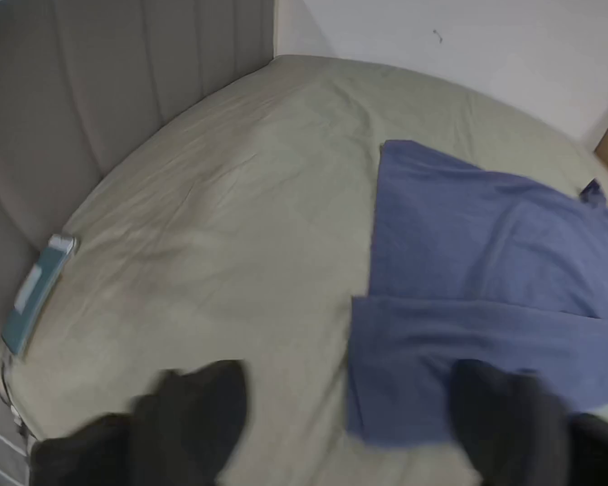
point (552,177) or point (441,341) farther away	Point (552,177).
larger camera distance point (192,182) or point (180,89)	Point (180,89).
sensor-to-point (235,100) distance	49.5 cm.
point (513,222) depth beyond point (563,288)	6.1 cm.
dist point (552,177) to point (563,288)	33.3 cm.
